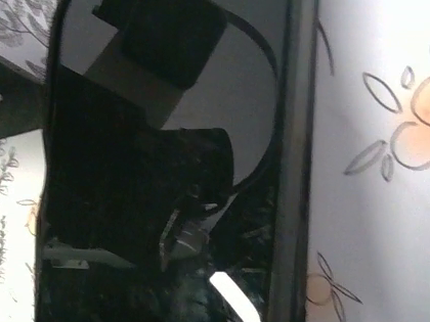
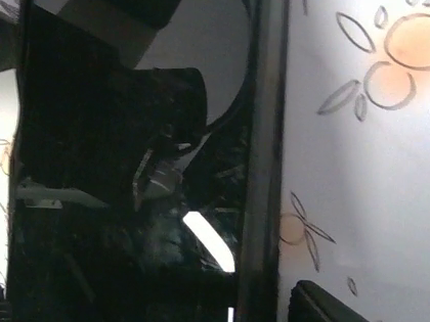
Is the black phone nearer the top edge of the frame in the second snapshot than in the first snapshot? Yes
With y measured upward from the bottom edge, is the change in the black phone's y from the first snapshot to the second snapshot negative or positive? Positive
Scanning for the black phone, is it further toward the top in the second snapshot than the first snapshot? Yes
